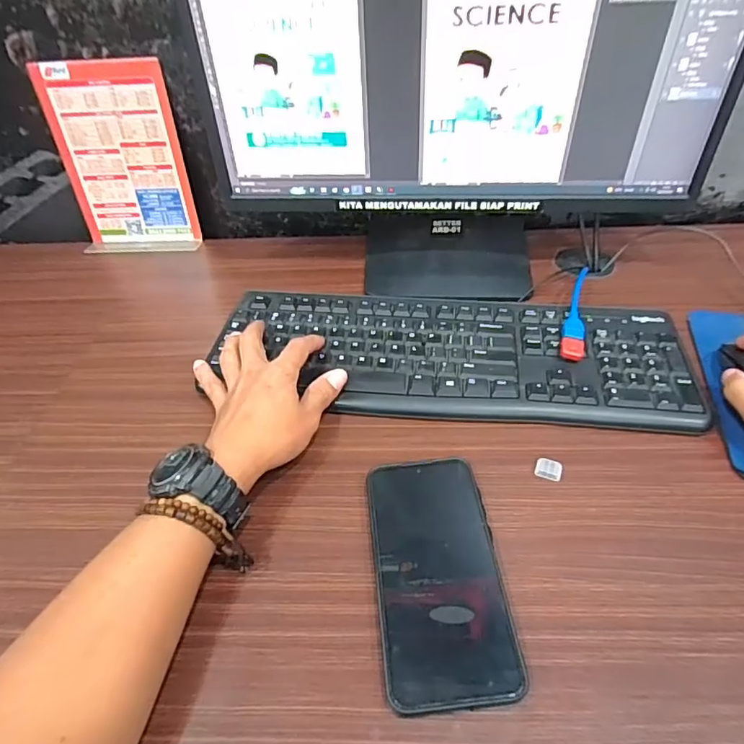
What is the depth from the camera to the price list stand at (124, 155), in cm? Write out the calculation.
Edge pixels: (91, 60), (139, 252)
Physical size parallel to the image plane ≈ 24.3 cm
Size in the image = √((139 − 91)² + (252 − 60)²) = 198 px
Focal length ≈ 510 px
Depth = focal length × physical size / size in the image = 510 × 24.3 / 198 = 62.6 cm
